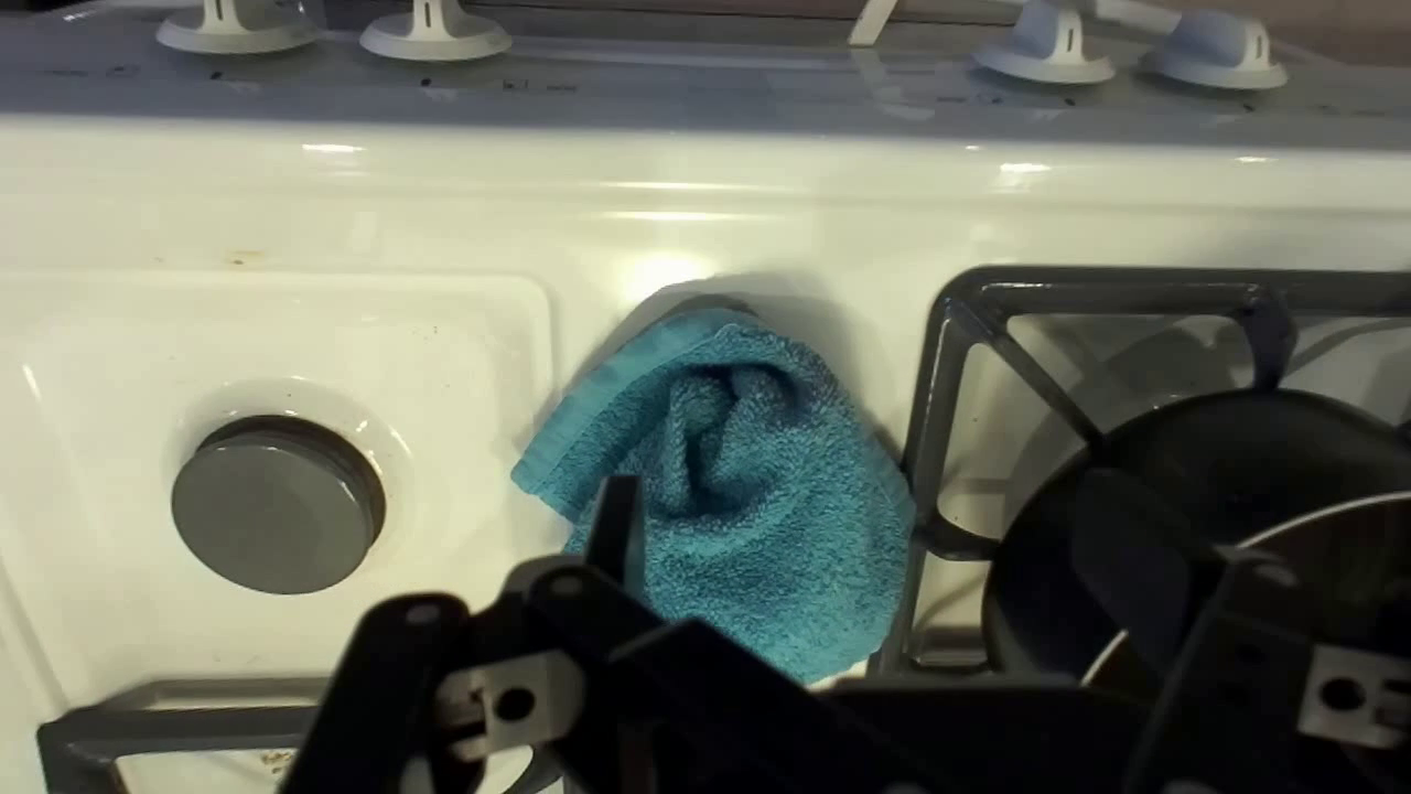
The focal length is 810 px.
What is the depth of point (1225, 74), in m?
0.322
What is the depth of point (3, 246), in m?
0.287
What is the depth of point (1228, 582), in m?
0.114
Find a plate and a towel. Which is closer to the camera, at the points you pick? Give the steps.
Plate: at (462, 375), depth ≈ 33.7 cm
Towel: at (783, 551), depth ≈ 28.8 cm
Depths: 28.8 < 33.7
Closer to the camera: towel
